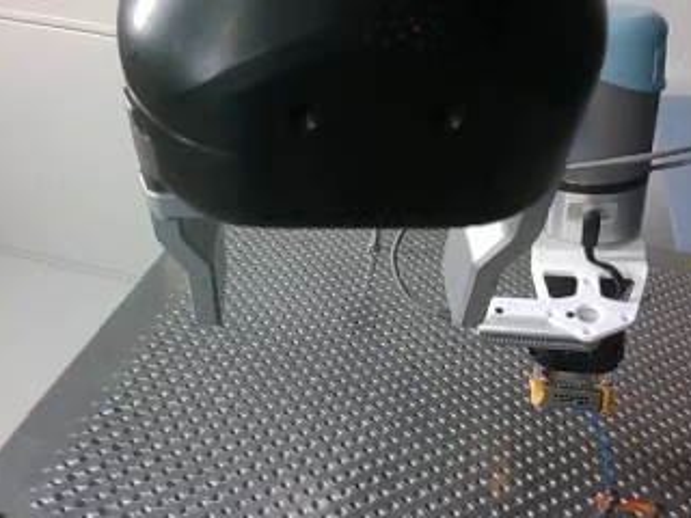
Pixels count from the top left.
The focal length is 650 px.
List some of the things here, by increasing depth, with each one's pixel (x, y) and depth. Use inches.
1. orange plastic part: [605, 389]; 22.0 in
2. orange plastic part: [536, 387]; 22.7 in

